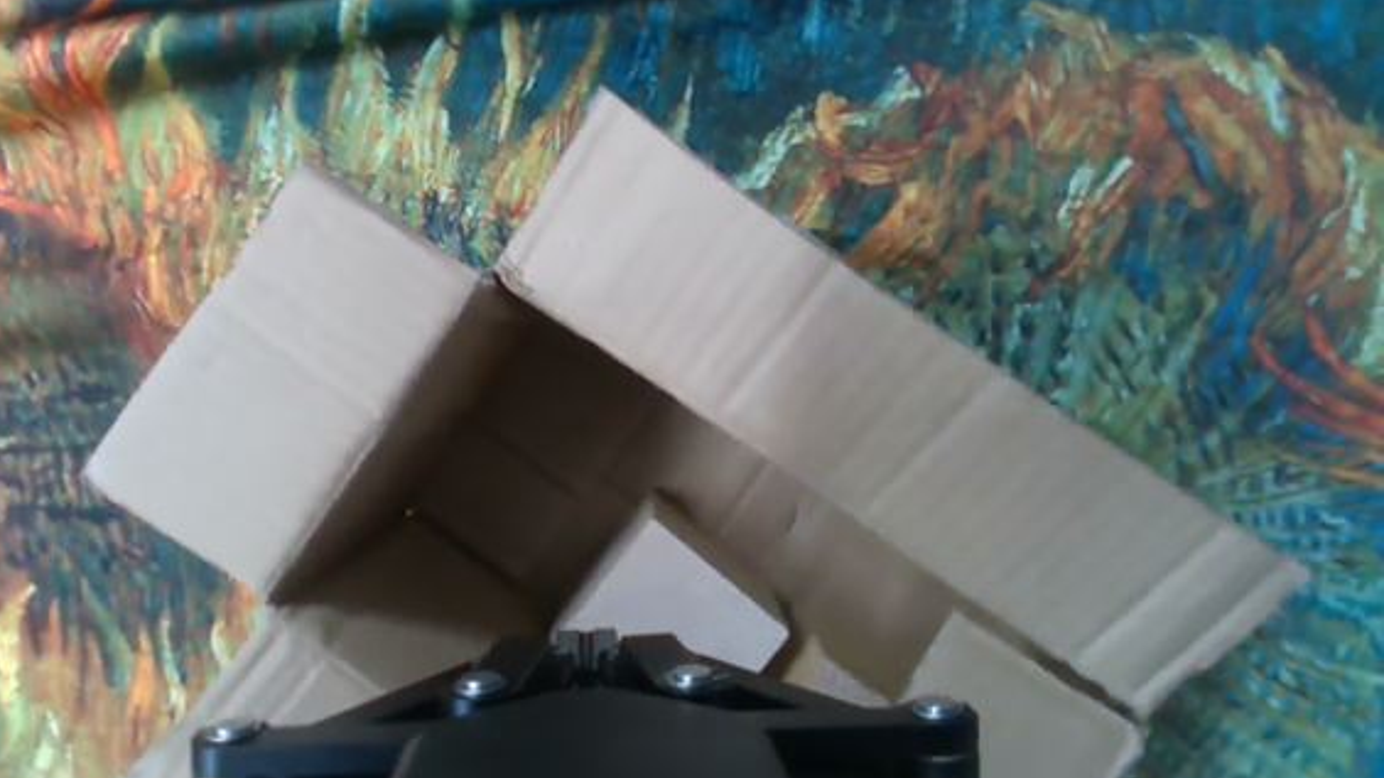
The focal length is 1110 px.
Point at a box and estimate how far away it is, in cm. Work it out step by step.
Pixel: (398, 413)
Endpoints: (93, 457), (1062, 417)
Apparent span = √((1062 − 93)² + (457 − 417)²) = 970 px
Physical span ≈ 24.2 cm
Distance from the camera = focal length × physical span / apparent span = 1110 × 24.2 / 970 = 27.7 cm
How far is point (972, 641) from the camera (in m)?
0.269
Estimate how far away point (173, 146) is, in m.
0.434
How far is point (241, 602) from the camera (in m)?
0.436
